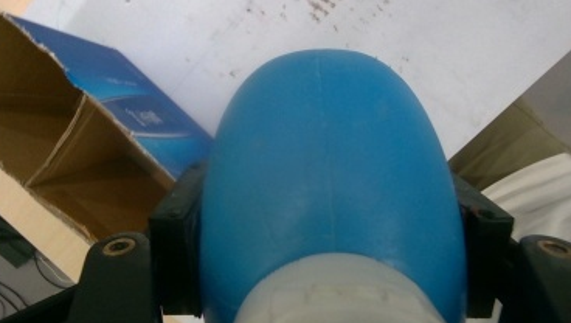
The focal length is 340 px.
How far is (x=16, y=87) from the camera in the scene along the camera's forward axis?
334mm

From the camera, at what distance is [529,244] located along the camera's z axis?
71 millimetres

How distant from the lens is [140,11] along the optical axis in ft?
1.345

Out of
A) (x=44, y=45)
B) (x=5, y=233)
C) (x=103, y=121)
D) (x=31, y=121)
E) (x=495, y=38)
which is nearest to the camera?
(x=44, y=45)

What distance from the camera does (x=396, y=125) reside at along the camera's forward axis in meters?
0.082

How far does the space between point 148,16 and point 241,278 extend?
1.407 ft

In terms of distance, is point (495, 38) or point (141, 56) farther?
point (141, 56)

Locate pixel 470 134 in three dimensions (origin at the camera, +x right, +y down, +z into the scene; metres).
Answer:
(0.220, -0.032, 0.401)

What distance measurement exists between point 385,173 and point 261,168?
1.08 inches

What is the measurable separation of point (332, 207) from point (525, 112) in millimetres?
584

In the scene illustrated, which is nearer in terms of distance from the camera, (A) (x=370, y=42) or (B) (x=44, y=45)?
(B) (x=44, y=45)

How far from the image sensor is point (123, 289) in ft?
0.194

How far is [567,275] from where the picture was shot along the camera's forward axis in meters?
0.062

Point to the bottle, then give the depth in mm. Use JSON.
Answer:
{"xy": [328, 190], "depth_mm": 72}

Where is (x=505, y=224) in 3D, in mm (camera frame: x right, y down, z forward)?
(50, 14, 76)

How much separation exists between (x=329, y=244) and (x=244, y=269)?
0.060 feet

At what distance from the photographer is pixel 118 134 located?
361mm

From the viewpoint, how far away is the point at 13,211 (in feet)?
1.620
